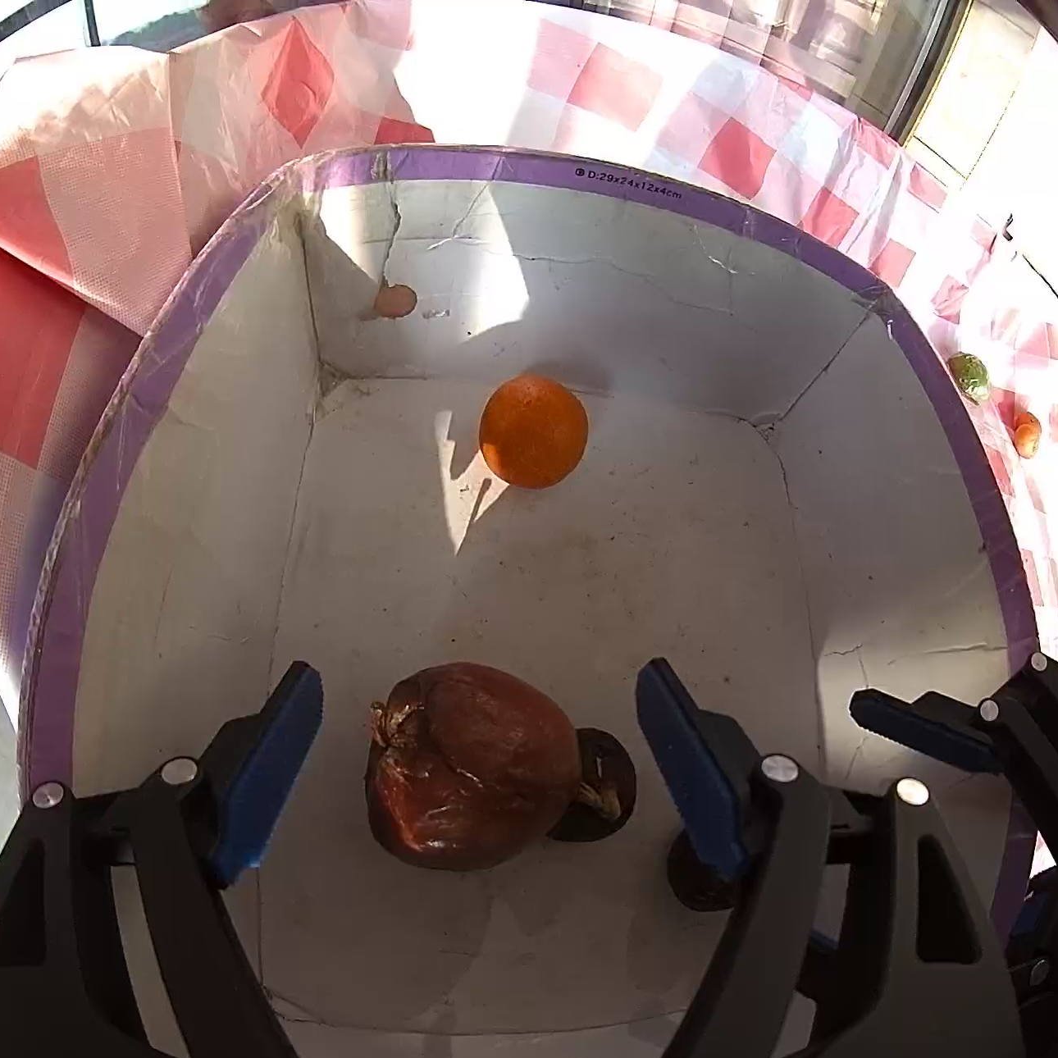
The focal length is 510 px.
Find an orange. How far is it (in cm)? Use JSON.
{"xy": [534, 431], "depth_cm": 18.9}
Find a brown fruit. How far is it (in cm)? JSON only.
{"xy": [474, 767], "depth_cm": 11.8}
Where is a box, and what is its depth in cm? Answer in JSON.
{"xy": [647, 192], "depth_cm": 14.6}
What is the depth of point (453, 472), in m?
0.217
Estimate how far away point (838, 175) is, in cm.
25.6
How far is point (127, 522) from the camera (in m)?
0.090
